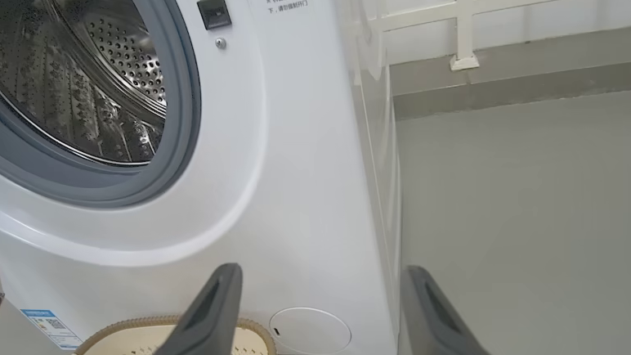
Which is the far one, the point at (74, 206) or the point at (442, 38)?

That would be the point at (442, 38).

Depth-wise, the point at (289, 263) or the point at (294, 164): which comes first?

I'd say the point at (294, 164).

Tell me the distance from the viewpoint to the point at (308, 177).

I'd estimate 36cm.

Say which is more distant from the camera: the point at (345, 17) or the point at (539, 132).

I'd go with the point at (539, 132).

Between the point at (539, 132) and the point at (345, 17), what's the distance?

Just about 75cm.

